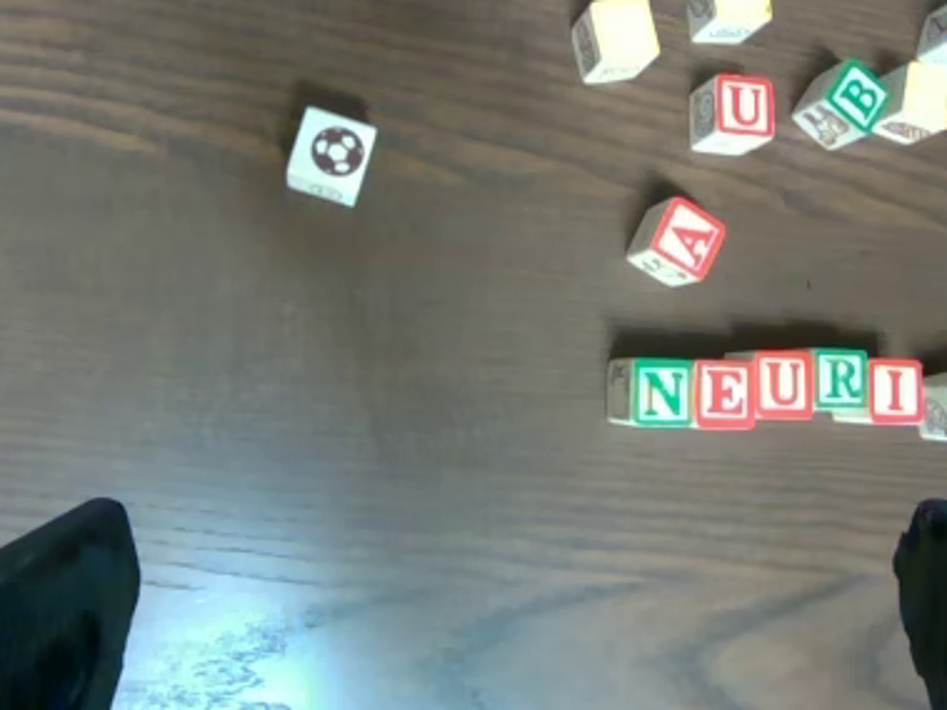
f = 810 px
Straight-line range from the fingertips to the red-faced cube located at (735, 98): 13.0 inches.
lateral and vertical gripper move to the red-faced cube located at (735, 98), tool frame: 4.2 inches right, then 1.1 inches down.
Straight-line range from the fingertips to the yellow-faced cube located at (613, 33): 12.4 inches.
